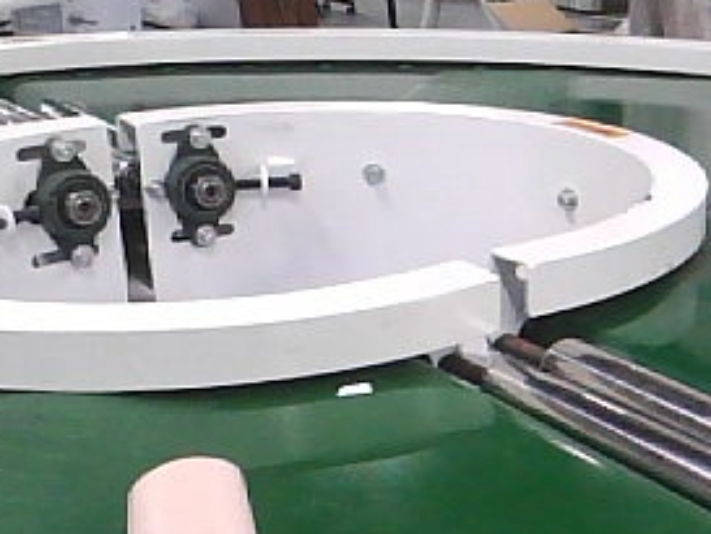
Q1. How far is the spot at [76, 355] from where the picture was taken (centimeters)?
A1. 64.3 cm

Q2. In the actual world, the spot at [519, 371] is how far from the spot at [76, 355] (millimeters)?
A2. 219 mm

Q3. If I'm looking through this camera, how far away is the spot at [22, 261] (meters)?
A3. 1.085 m

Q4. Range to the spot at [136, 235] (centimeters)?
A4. 115.4 cm

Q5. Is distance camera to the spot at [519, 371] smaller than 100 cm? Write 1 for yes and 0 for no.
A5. 1

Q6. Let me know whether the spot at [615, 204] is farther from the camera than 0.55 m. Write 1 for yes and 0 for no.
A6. 1

